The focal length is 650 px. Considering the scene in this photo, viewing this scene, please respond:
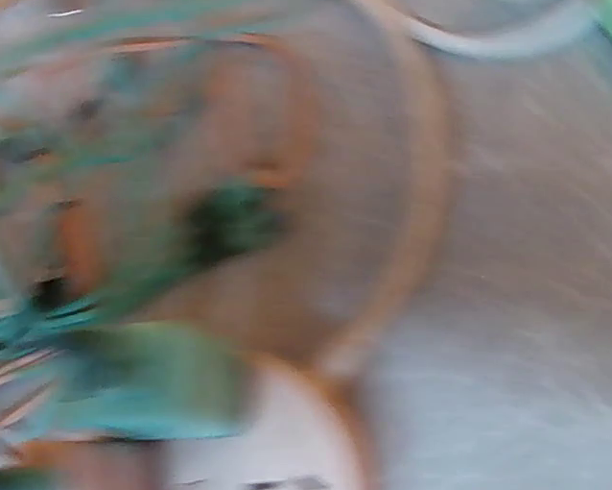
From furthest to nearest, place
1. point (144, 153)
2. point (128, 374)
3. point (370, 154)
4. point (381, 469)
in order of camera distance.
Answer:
point (144, 153) > point (370, 154) > point (381, 469) > point (128, 374)

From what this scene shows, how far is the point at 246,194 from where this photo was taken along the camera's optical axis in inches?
8.93

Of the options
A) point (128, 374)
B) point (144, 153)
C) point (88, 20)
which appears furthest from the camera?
point (88, 20)

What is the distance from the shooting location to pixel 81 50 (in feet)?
0.92

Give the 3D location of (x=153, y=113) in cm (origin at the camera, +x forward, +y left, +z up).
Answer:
(25.8, 6.2, 5.5)

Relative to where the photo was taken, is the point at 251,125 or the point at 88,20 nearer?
the point at 251,125

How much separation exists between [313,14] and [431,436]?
6.47 inches

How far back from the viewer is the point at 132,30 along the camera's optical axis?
27.5 centimetres

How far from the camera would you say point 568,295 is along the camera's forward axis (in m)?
0.19

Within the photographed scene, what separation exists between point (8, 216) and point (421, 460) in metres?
0.20

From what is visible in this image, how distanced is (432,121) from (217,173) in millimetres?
82

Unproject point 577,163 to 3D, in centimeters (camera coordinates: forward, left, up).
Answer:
(20.2, -9.3, 2.9)

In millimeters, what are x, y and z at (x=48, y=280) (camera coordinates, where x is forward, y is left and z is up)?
(247, 104, -13)

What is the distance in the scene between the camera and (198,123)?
9.84 inches

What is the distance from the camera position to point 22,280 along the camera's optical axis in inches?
10.21

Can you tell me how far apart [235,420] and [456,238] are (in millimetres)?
92

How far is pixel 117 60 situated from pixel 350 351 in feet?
0.54

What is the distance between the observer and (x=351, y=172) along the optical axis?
22.6 centimetres

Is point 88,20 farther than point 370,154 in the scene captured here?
Yes

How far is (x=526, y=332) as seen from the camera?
0.19 metres

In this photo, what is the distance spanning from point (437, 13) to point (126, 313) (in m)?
0.17

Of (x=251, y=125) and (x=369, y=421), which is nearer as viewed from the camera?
(x=369, y=421)

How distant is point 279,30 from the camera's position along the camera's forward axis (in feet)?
0.82
